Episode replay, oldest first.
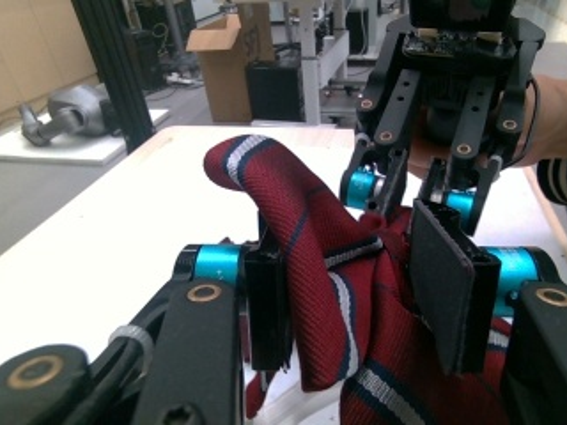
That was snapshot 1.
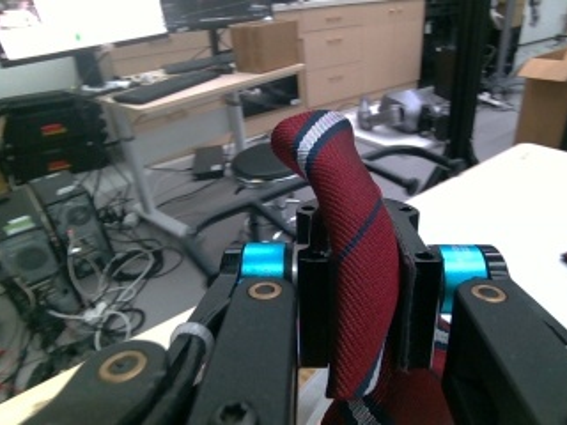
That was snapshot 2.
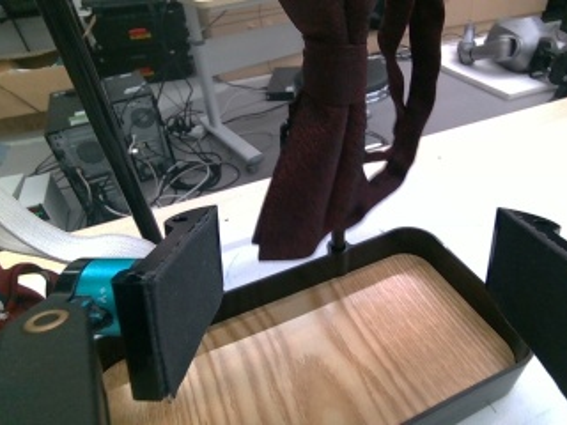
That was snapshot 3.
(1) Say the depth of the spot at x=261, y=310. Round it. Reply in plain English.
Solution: About 22cm.
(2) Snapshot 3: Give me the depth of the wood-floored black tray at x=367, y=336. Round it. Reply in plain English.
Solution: The camera is 20cm from the wood-floored black tray at x=367, y=336.
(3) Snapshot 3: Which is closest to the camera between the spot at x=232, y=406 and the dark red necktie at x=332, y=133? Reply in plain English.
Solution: The dark red necktie at x=332, y=133 is the nearer one.
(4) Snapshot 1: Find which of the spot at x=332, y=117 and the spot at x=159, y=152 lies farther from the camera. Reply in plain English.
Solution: That's the spot at x=332, y=117.
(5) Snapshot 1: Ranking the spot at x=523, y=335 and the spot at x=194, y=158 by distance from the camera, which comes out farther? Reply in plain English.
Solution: The spot at x=194, y=158 is the more distant one.
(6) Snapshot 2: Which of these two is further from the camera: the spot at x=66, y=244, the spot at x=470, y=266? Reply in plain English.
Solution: That's the spot at x=66, y=244.
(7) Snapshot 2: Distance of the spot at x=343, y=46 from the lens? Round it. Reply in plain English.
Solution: Somewhere near 292cm.
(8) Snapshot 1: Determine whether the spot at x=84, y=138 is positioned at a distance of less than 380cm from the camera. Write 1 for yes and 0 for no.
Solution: 1
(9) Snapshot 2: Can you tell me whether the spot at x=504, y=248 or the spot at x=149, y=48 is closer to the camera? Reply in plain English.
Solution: The spot at x=504, y=248 is nearer the lens.
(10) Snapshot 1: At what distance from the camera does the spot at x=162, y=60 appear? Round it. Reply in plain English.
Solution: The depth is 324cm.
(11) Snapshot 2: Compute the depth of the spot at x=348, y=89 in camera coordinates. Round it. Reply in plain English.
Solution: The depth is 310cm.
